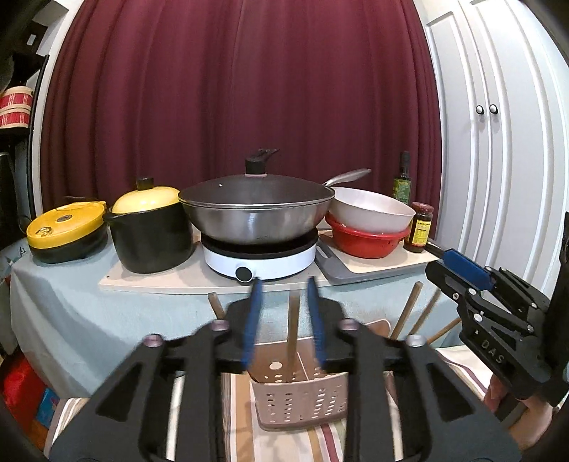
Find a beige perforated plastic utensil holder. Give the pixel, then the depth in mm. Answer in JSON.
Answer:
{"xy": [302, 398], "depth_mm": 190}

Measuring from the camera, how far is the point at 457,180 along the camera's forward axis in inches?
26.52

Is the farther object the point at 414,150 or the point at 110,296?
the point at 414,150

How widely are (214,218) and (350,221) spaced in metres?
0.274

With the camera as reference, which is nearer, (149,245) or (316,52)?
(149,245)

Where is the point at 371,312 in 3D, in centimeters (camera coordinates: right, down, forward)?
(16.5, 15.9, 37.4)

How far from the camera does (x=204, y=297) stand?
37.8cm

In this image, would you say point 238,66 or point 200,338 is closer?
point 200,338

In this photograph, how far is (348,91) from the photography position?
71.4 cm

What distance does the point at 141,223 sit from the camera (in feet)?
1.220

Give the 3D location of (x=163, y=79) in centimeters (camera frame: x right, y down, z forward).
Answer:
(-45.8, -56.4, 58.5)

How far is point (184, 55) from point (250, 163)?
620mm

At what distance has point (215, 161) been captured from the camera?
29.79 inches

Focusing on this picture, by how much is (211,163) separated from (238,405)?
2.476 feet

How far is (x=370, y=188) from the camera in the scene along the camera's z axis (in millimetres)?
868

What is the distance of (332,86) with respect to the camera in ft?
2.300

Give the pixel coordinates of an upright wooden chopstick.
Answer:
[293, 331]

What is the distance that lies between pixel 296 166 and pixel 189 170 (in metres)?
0.399

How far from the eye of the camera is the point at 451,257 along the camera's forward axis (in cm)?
15.7
